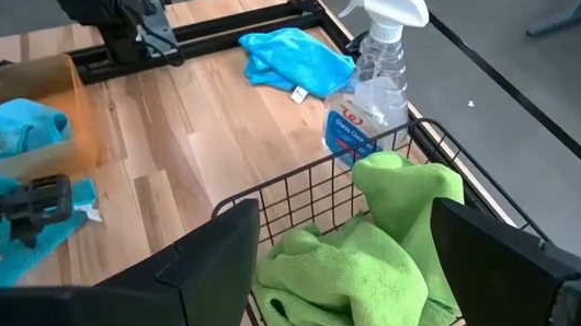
Estimate the distance between the camera and pixel (409, 32). A rough figure will do. Answer in a sentence.
The estimated depth of pixel (409, 32) from the camera is 214cm.

If you measured straight from pixel (141, 151) to pixel (502, 15) with a ruler, what would you get? A rough figure will do. Answer in a sentence.
The actual distance between pixel (141, 151) and pixel (502, 15) is close to 258cm.

Which has the larger distance to the camera, pixel (464, 225) or pixel (448, 183)? Answer in a sentence.
Of pixel (464, 225) and pixel (448, 183), the one with the larger depth is pixel (448, 183).

Which lies at the greater depth: pixel (475, 143) or pixel (502, 15)? Answer in a sentence.
Between pixel (475, 143) and pixel (502, 15), the object deeper in the scene is pixel (502, 15).

Can you tell me whether pixel (542, 50) or pixel (141, 151) is closer to the camera? Answer in a sentence.
In this photo, of pixel (542, 50) and pixel (141, 151), the one closer to the camera is pixel (141, 151).

